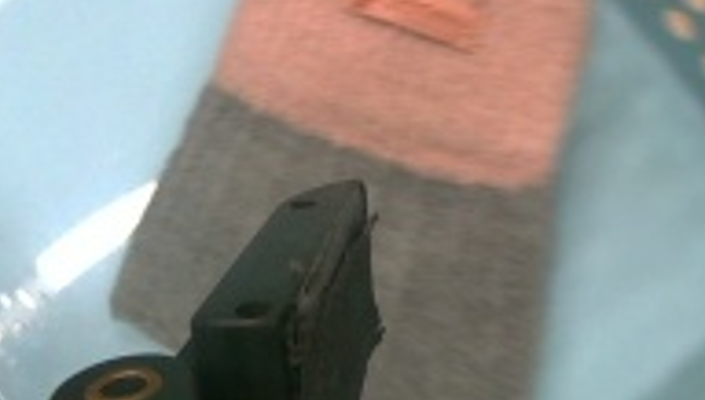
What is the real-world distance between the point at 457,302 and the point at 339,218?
0.342ft

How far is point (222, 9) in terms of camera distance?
230 mm

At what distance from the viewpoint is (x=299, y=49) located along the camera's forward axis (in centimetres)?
19.6

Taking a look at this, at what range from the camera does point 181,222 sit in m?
0.209

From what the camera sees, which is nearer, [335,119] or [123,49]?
[335,119]

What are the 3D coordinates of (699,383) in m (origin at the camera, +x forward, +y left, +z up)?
(0.191, -0.089, -0.047)

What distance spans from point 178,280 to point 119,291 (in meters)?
0.018

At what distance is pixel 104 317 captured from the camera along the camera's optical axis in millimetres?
222

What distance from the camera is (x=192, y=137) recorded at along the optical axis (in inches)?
8.21

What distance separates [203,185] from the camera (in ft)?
0.677

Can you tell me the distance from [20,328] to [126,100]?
2.57 inches

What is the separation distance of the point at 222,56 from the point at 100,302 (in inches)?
2.84

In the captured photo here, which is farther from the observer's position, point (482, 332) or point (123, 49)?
point (123, 49)

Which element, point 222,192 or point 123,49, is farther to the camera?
point 123,49

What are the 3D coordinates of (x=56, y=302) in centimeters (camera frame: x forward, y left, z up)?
(22.5, 7.5, -2.7)

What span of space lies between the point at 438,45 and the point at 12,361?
0.448ft

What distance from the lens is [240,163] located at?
203 millimetres

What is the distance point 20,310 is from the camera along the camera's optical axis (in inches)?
8.91

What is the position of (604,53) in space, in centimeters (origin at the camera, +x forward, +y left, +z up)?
(20.9, -6.8, 4.0)

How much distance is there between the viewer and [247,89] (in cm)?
20.2

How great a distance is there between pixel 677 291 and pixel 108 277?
0.489 ft
